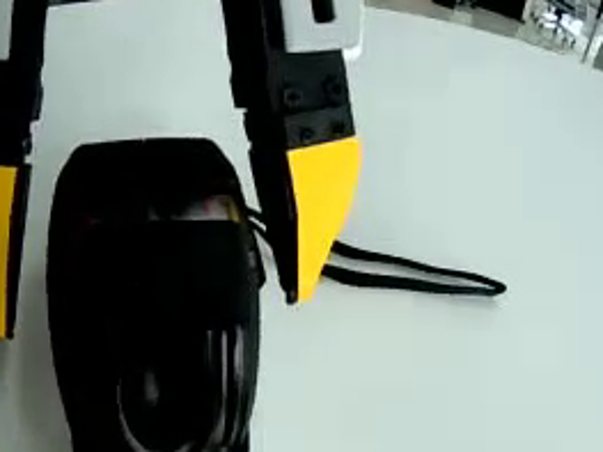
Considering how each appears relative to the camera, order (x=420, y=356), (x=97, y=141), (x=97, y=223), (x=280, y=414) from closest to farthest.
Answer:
(x=97, y=223)
(x=280, y=414)
(x=420, y=356)
(x=97, y=141)

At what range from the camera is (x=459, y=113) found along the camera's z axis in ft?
1.176

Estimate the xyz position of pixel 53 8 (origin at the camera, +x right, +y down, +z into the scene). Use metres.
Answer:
(-0.234, -0.239, 0.422)

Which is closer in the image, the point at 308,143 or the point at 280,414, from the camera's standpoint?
the point at 308,143

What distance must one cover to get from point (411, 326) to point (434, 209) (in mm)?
83

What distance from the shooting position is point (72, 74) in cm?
30.3

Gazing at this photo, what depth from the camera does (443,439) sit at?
0.511ft

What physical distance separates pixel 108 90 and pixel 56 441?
0.233 m

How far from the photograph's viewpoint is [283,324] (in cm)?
17.7

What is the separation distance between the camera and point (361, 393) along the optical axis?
0.532 ft

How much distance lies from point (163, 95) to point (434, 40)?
1.113ft

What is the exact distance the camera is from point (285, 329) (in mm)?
176

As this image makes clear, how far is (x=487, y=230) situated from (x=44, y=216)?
22.3 cm

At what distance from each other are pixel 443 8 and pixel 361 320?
4220 millimetres

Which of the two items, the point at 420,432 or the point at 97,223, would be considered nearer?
the point at 97,223

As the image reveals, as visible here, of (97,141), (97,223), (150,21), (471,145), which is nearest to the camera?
(97,223)

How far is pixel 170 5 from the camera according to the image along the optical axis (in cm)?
44.1

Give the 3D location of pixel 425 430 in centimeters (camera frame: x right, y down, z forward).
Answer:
(4.7, 6.8, 15.7)

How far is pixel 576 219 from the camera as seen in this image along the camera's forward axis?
0.292 m

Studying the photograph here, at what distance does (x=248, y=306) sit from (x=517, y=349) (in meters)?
0.155

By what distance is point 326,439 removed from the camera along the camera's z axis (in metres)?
0.147

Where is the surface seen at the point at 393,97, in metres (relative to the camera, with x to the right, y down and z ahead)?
(0.071, -0.095, 0.350)

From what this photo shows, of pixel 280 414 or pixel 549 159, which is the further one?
pixel 549 159
